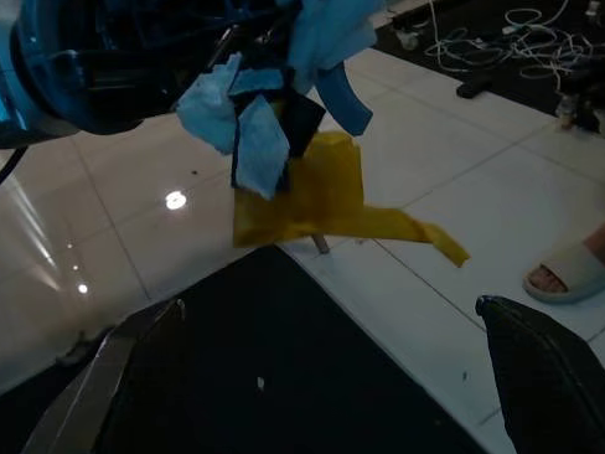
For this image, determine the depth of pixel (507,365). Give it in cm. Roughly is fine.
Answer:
9 centimetres
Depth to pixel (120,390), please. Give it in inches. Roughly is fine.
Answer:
3 inches
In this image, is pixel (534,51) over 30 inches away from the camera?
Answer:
yes
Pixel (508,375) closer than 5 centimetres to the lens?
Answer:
no
